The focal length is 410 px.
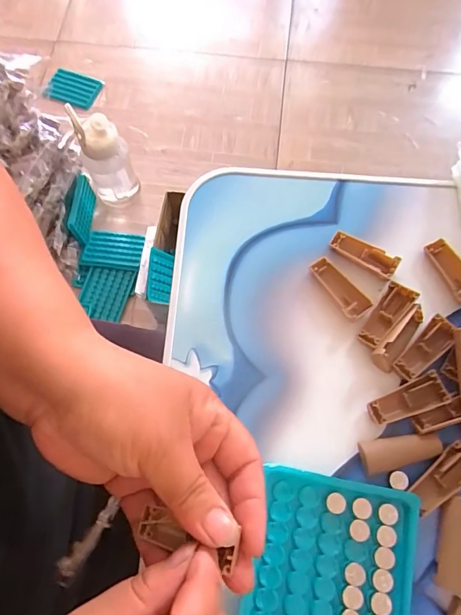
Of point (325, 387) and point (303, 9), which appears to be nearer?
point (325, 387)

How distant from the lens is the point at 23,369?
19.2cm

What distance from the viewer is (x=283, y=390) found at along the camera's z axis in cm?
27.2

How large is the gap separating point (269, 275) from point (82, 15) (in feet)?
4.149

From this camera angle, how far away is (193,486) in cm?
18.9

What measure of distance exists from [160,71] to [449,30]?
748 mm

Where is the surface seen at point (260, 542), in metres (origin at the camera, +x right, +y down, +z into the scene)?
(0.014, 0.112, 0.198)

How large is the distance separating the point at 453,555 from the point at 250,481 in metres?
0.137

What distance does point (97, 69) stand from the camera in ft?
3.396

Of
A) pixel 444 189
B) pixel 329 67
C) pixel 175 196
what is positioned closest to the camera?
pixel 444 189

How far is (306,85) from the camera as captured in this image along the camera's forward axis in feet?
3.575

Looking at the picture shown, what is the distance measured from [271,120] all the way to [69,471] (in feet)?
3.187

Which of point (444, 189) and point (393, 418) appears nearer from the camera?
point (393, 418)

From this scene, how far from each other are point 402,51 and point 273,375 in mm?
1193

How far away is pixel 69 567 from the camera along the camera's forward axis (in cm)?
22.5

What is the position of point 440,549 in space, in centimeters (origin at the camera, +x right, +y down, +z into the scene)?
(12.3, 14.2, 24.4)

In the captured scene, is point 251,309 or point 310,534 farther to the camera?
point 251,309

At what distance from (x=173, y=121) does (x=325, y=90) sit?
1.385 feet

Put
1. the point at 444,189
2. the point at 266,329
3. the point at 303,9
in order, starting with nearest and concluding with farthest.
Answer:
the point at 266,329
the point at 444,189
the point at 303,9

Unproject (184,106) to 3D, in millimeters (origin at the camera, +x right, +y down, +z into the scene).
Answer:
(-113, -490, 1013)

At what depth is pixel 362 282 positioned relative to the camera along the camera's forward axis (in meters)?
0.300

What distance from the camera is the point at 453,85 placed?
105.5 centimetres

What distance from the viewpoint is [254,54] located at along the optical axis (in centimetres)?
105.8
